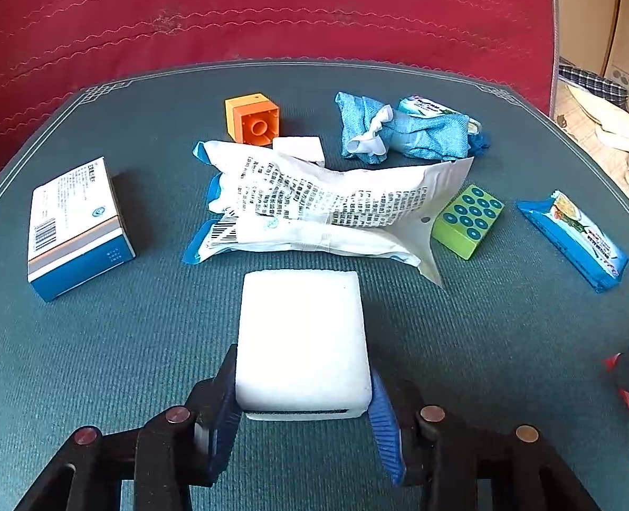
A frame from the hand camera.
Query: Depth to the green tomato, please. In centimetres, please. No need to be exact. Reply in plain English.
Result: I can't answer that: there isn't a green tomato in the photo.
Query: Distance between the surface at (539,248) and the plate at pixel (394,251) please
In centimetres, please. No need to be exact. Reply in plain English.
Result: I don't see the plate anywhere in the frame.
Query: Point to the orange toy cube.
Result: (253,119)
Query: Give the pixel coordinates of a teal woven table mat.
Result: (491,319)
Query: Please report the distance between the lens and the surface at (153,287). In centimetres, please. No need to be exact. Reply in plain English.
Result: About 15 centimeters from the camera.
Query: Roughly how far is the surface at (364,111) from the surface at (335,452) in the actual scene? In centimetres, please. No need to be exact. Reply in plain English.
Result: Estimated: 21 centimeters.
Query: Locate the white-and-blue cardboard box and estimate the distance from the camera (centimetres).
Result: (76,227), 15 centimeters
